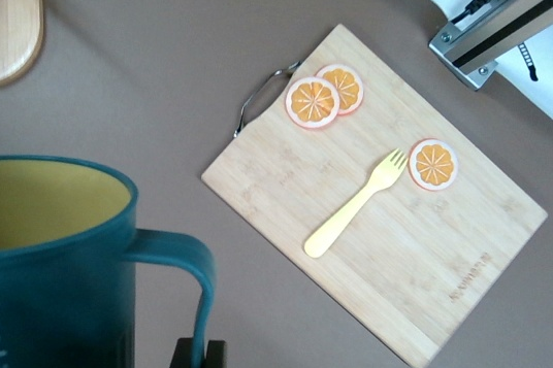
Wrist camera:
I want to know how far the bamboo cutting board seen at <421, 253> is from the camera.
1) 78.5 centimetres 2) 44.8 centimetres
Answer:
2
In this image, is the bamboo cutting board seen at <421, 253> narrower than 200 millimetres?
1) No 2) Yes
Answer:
1
